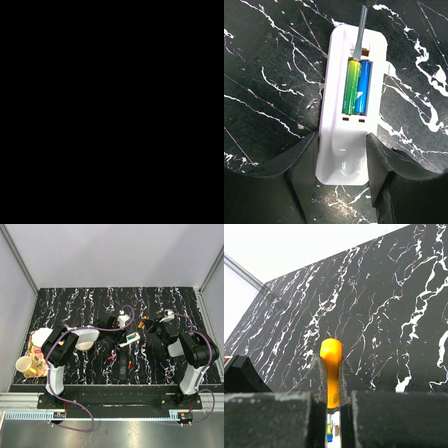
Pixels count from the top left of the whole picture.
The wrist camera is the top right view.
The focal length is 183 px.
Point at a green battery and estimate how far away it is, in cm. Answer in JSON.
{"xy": [351, 88], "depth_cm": 14.3}
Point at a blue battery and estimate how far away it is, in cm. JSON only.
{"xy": [363, 88], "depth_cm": 14.7}
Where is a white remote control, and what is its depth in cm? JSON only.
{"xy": [338, 51], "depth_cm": 14.2}
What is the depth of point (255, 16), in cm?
14.5
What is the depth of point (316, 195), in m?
0.160
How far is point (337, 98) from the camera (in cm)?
14.3
